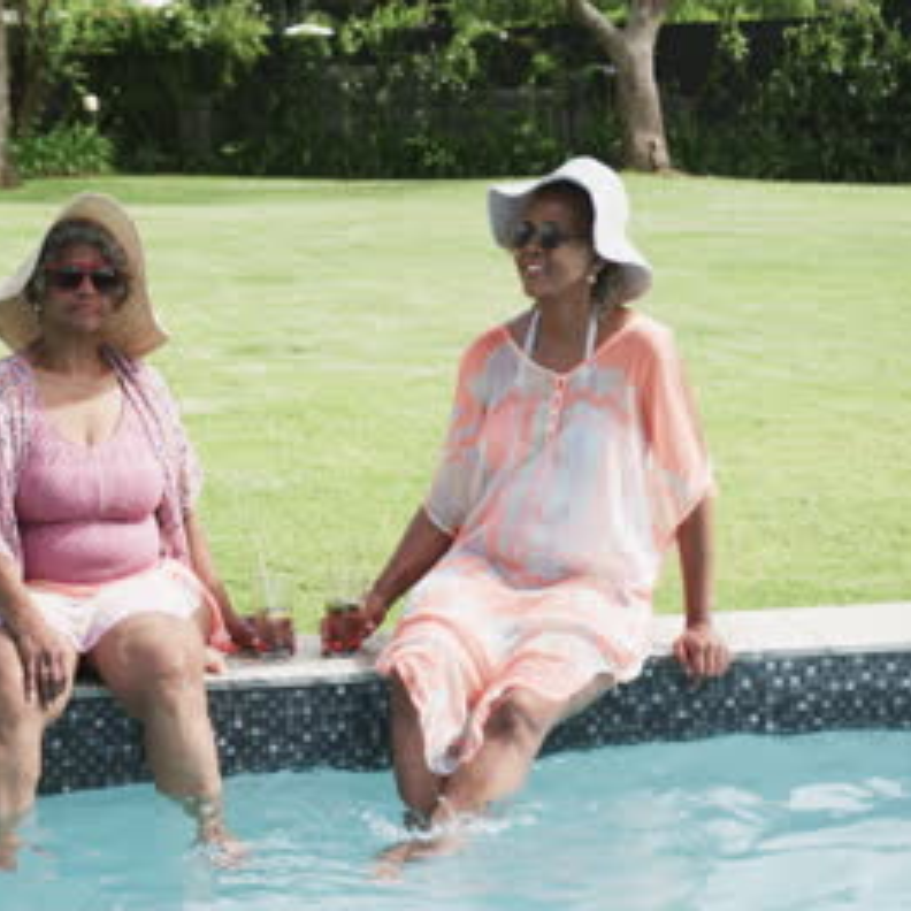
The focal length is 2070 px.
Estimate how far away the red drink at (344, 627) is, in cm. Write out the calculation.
Opposite edges: (344, 599), (344, 655)
Physical span: about 13.1 cm
Span in pixels = 655 - 599 = 56 px
Depth = focal length * physical span / span in pixels = 2070 * 13.1 / 56 = 484.2 cm
